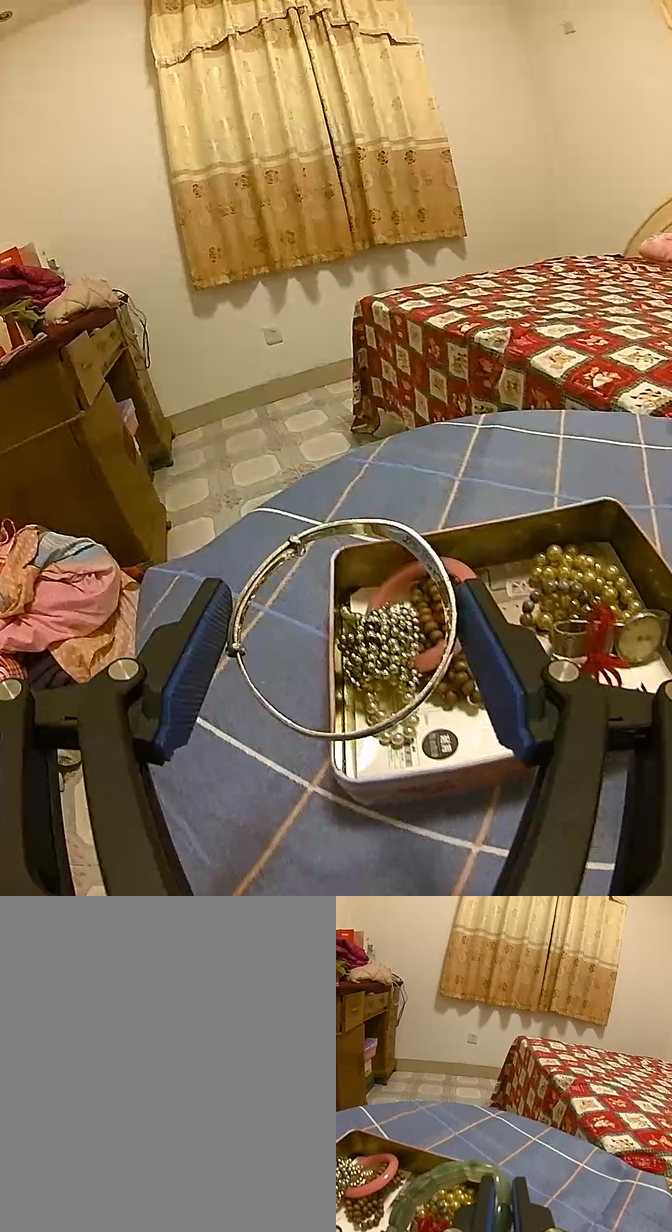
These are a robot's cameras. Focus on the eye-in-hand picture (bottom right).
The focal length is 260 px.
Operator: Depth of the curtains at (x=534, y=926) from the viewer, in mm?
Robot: About 1997 mm.
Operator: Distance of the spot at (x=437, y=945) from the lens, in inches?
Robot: It's roughly 78 in from the lens.
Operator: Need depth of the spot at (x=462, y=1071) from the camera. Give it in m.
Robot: Roughly 2.35 m from the viewpoint.
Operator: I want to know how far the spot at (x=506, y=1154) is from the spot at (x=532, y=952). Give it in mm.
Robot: The distance is about 2027 mm.
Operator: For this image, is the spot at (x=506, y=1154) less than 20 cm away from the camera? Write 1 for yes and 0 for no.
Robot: 0
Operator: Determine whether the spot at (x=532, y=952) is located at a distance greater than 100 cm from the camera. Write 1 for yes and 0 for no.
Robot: 1
